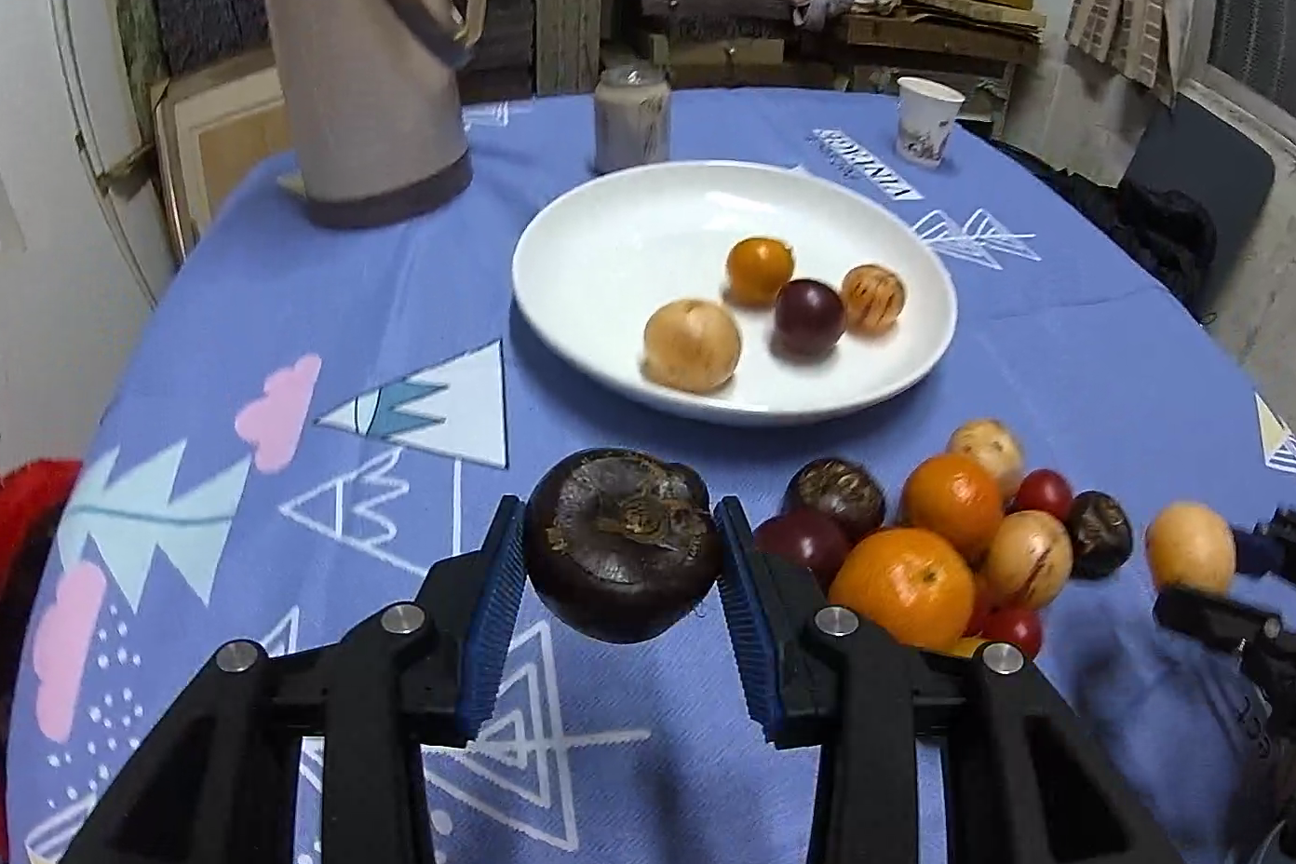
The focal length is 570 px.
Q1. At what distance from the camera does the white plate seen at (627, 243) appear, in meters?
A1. 0.376 meters

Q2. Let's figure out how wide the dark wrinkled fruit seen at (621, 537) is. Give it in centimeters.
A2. 3.8 centimeters

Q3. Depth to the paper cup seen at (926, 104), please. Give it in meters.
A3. 0.474 meters

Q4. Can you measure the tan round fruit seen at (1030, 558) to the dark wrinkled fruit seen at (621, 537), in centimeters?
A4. 17.8 centimeters

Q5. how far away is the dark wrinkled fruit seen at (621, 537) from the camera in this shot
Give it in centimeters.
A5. 10.3 centimeters

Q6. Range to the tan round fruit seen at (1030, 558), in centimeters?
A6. 17.2 centimeters

